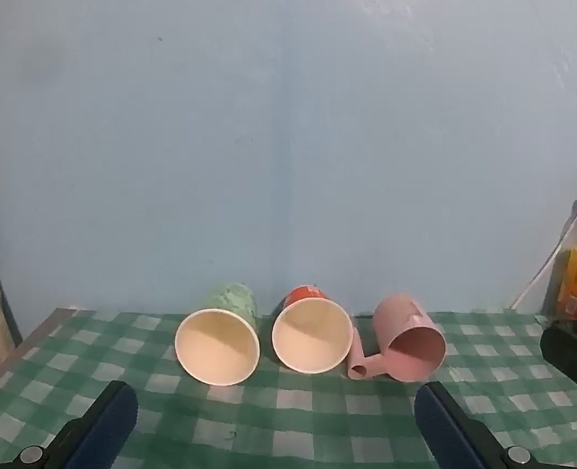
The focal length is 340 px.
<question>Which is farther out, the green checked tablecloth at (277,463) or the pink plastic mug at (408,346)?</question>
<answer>the pink plastic mug</answer>
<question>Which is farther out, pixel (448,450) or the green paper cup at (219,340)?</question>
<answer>the green paper cup at (219,340)</answer>
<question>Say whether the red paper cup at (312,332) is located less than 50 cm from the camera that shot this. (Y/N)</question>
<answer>Y</answer>
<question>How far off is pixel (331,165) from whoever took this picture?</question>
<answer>42.9 cm</answer>
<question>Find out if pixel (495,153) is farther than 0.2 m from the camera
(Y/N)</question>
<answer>Y</answer>
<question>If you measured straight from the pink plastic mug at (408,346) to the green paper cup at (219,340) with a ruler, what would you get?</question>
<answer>22.3 cm</answer>
